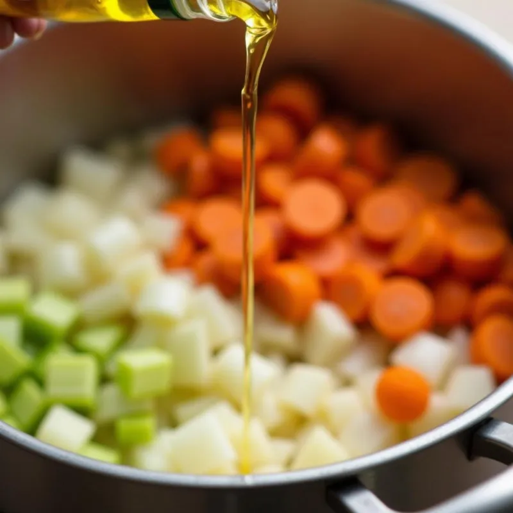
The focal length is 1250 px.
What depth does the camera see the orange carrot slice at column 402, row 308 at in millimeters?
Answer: Around 420 mm.
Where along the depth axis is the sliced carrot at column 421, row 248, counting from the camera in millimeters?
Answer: Roughly 425 mm from the viewpoint.
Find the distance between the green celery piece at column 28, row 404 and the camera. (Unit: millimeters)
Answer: Maybe 387 mm.
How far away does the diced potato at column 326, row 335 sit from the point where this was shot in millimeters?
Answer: It's roughly 416 mm from the lens.
